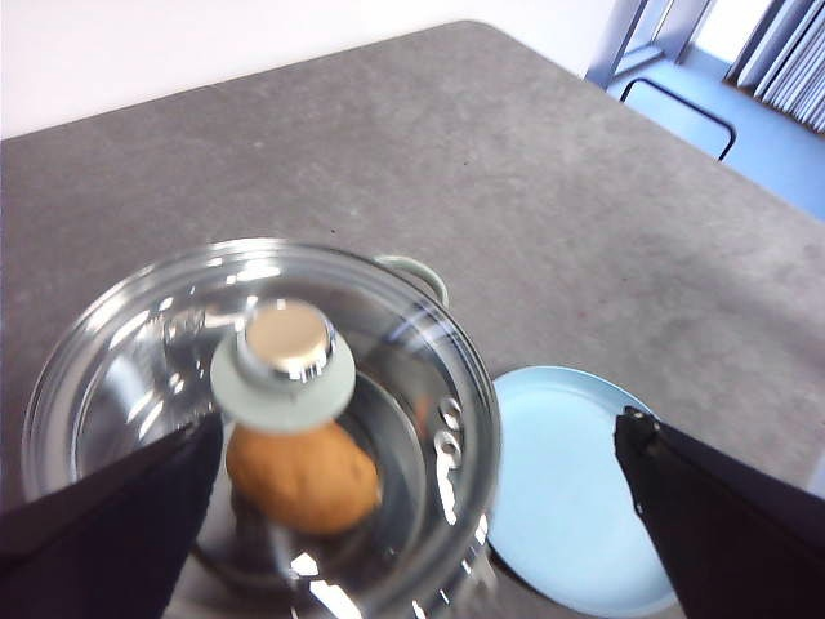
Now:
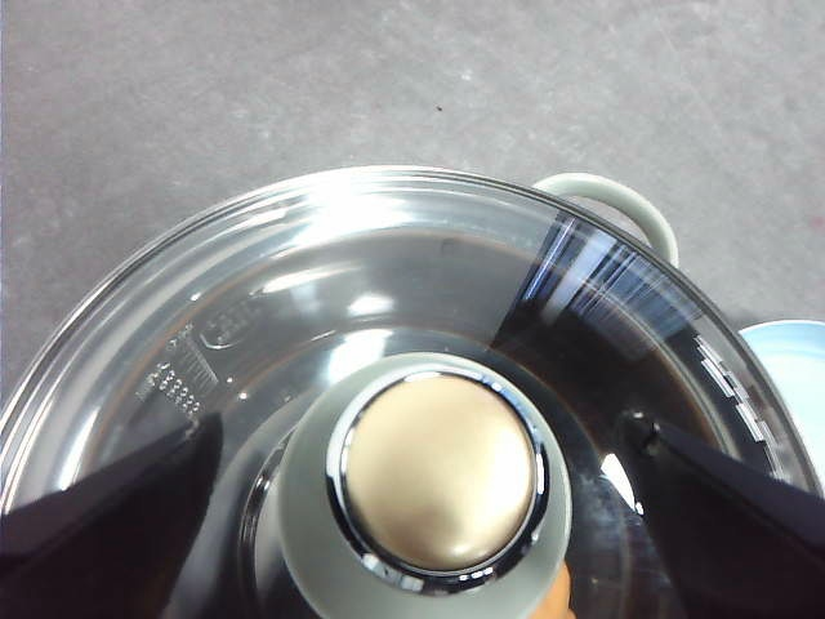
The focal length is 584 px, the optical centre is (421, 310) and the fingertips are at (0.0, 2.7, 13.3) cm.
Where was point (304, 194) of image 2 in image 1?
[236, 253]
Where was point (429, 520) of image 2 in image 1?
[278, 349]
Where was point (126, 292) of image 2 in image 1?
[126, 295]
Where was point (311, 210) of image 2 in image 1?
[239, 262]
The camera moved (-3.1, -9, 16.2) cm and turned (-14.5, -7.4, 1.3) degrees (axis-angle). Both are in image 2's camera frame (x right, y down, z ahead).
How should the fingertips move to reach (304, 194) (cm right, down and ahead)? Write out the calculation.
Same point in image 1: (236, 253)
Lens distortion: small
Corrected for the turn = (236, 253) rotated by (14.5, 7.4, -1.3) degrees = (305, 105)
Parallax in y = 105 - 194 = -89 px
Pixels from centre = 105 - 310 = -205 px
Depth = (focal length * move down - pixels from centre * move ahead) / parallax = (584 * (-9) - (-205) * 16.2) / (-89) = (-5256 - (-3321)) / (-89) = -1935 / (-89) = 21.7 cm
Right of the camera = (x - centre x) * depth / focal length = (304 - 421) * 21.7 / 584 = -4.3 cm
Down from the camera = (y - centre y) * depth / focal length = (194 - 310) * 21.7 / 584 = -4.3 cm
From the fingertips = (right, down, depth) - fingertips = (-4.3, -4.3, 21.7) - (0.0, 2.7, 13.3) = (-4.3, -7.0, 8.4) cm
Between the fingers? no
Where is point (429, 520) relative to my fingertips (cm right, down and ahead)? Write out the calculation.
Same point in image 1: (278, 349)
Lens distortion: small
Corrected for the turn = (278, 349) rotated by (14.5, 7.4, -1.3) degrees = (354, 203)
Parallax in y = 203 - 520 = -317 px
Pixels from centre = 203 - 310 = -107 px
Depth = (focal length * move down - pixels from centre * move ahead) / parallax = (584 * (-9) - (-107) * 16.2) / (-317) = (-5256 - (-1733.4)) / (-317) = -3522.6 / (-317) = 11.1 cm
Right of the camera = (x - centre x) * depth / focal length = (429 - 421) * 11.1 / 584 = 0.2 cm
Down from the camera = (y - centre y) * depth / focal length = (520 - 310) * 11.1 / 584 = 4.0 cm
From the fingertips = (right, down, depth) - fingertips = (0.2, 4.0, 11.1) - (0.0, 2.7, 13.3) = (0.2, 1.3, -2.2) cm
Between the fingers? yes
